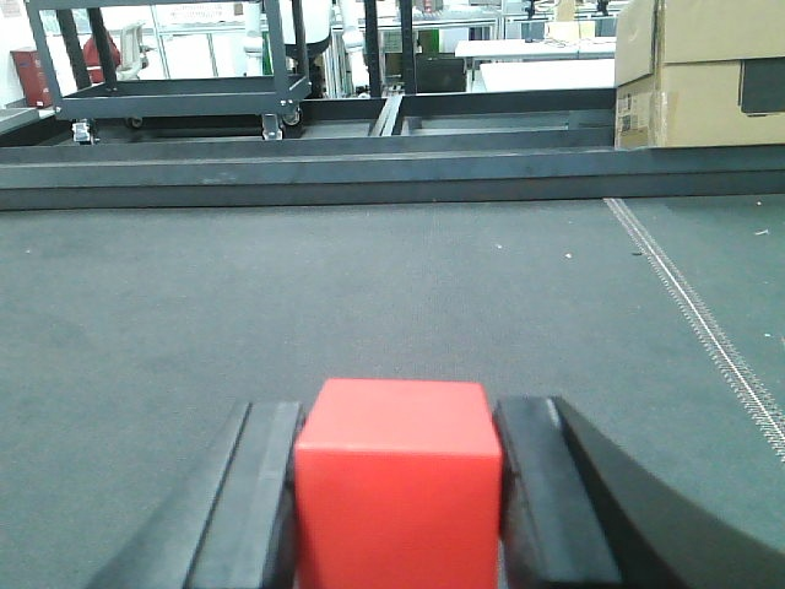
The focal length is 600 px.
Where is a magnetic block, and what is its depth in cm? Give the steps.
Location: (399, 457)
Endpoints: (296, 484), (499, 484)
Apparent size = 499 - 296 = 203 px
Real size ≈ 3.1 cm
Depth = focal length * real size / apparent size = 600 * 3.1 / 203 = 9.2 cm
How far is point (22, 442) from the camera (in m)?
0.546
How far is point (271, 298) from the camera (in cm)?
75.3
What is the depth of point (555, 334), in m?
0.656
